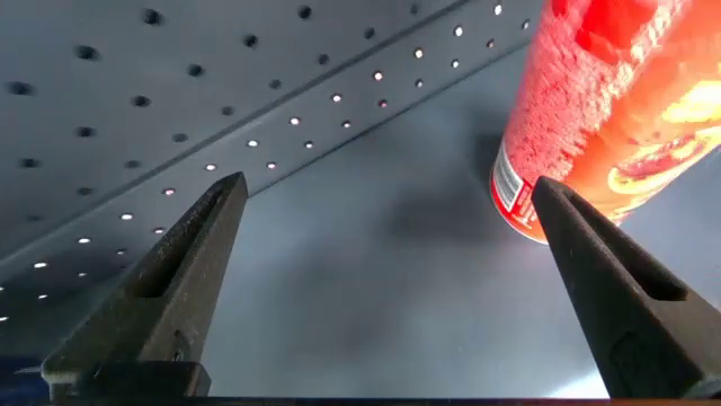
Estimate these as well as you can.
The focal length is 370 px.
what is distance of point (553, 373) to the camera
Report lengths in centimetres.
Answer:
15.4 centimetres.
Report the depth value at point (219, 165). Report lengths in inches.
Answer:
7.5 inches.
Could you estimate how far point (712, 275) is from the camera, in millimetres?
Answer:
161 millimetres.
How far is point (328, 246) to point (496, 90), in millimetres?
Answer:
135 millimetres.
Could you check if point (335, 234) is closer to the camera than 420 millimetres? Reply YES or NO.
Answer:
YES.
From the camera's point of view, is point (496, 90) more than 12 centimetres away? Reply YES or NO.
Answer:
YES.
